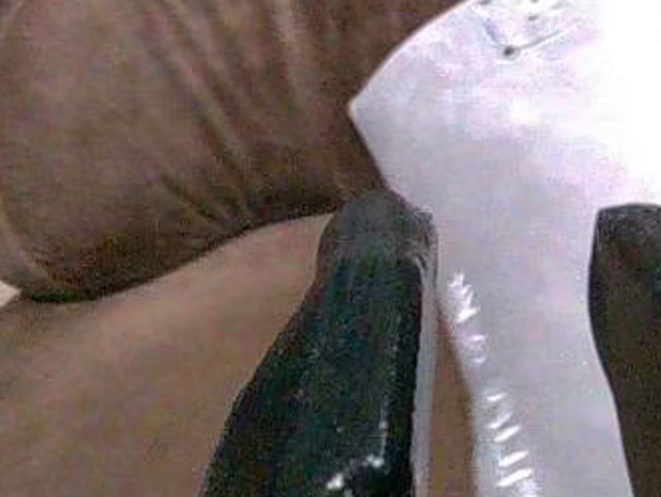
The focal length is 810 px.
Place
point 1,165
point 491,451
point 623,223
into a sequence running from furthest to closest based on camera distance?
point 1,165 → point 491,451 → point 623,223

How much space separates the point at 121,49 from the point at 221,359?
0.837 ft

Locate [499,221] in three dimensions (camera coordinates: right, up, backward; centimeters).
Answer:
(10.4, 1.6, -49.3)

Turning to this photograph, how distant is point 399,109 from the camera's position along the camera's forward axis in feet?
1.960

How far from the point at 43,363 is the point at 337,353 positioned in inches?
25.26

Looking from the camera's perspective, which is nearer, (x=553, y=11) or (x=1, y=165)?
(x=553, y=11)

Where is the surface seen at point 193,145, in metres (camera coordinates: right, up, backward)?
(-0.114, 0.088, -0.705)

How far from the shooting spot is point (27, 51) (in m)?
0.640

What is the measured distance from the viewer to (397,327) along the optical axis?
7.0cm

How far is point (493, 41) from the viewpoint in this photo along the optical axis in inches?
21.31

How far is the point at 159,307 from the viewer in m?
0.693

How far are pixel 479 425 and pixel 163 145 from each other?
36.0cm

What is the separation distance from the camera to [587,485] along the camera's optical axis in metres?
0.419

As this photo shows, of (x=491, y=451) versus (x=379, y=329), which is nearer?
(x=379, y=329)

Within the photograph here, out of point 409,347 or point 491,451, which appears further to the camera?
point 491,451

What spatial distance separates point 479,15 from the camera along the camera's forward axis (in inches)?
22.00

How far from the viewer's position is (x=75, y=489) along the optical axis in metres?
0.572

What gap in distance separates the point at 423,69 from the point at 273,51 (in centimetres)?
16.5

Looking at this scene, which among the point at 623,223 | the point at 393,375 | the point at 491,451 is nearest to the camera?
the point at 393,375

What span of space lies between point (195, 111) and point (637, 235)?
637mm

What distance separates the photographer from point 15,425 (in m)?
0.628

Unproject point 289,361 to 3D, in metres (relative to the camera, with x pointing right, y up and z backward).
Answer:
(-0.003, -0.009, -0.068)

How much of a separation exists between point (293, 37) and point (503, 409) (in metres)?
0.377
